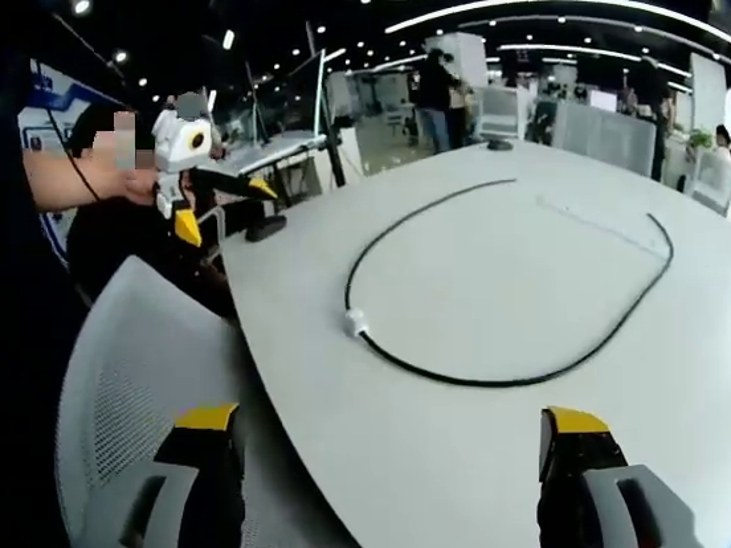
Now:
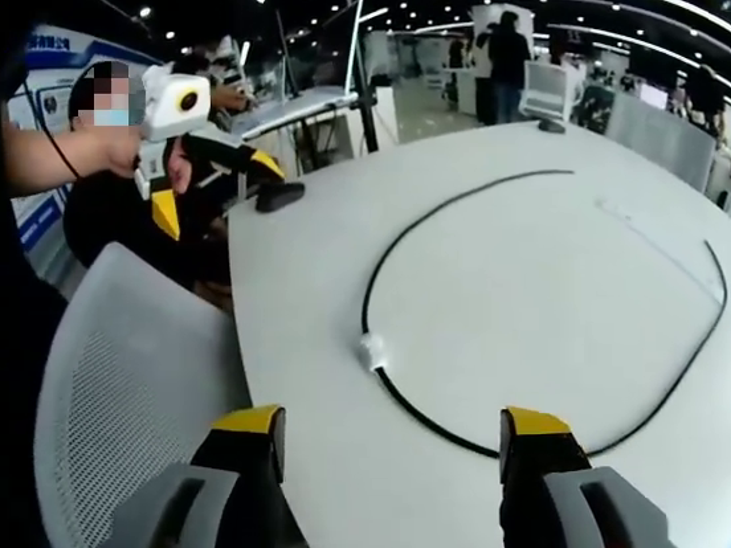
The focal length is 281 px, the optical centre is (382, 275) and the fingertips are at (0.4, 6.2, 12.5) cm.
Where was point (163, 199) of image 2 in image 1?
[186, 216]
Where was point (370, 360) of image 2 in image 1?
[354, 327]
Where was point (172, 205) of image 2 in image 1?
[193, 221]
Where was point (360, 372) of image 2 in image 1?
[347, 338]
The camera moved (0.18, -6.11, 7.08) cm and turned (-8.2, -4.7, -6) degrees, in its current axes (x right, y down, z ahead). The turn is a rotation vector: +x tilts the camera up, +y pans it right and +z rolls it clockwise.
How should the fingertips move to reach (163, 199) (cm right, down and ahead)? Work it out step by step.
Match in image 1: (186, 216)
Lens distortion: too large to triangulate
Depth ~ 18.7 cm
Right of the camera ~ -19.5 cm
Down from the camera ~ -6.8 cm
From the fingertips = (right, down, depth) - fingertips = (-19.5, -6.8, 18.7) - (0.4, 6.2, 12.5) = (-19.9, -13.0, 6.2) cm
Would closing now pinch that exact spot? no
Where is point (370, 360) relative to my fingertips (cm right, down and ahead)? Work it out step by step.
Match in image 1: (354, 327)
Lens distortion: small
Without the rotation = (354, 327) rotated by (8.2, 4.7, 6) degrees = (374, 284)
Parallax in y = 284 - 360 = -76 px
Pixels from centre = 284 - 275 = 9 px
Depth = (focal length * move down - pixels from centre * move ahead) / parallax = (281 * (-6.11) - 9 * 7.08) / (-76) = (-1716.91 - 63.72) / (-76) = -1780.63 / (-76) = 23.4 cm
Right of the camera ~ -1.0 cm
Down from the camera ~ 7.3 cm
From the fingertips = (right, down, depth) - fingertips = (-1.0, 7.3, 23.4) - (0.4, 6.2, 12.5) = (-1.4, 1.1, 10.9) cm
Would closing now pinch that exact spot? no
